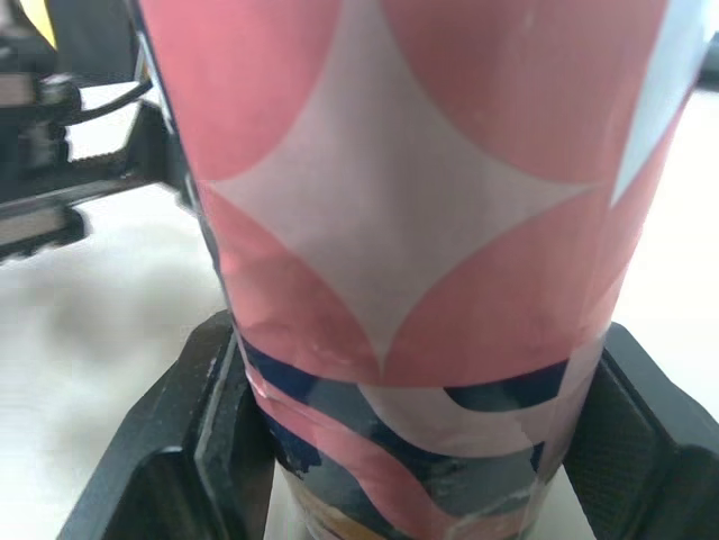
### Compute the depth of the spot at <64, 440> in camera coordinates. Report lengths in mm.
117 mm

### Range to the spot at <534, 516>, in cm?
6.9 cm

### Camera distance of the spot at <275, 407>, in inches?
2.4 in

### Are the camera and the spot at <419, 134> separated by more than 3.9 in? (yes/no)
no

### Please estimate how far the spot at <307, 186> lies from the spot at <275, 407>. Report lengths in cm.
3.1 cm

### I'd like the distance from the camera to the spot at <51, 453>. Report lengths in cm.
11.3 cm

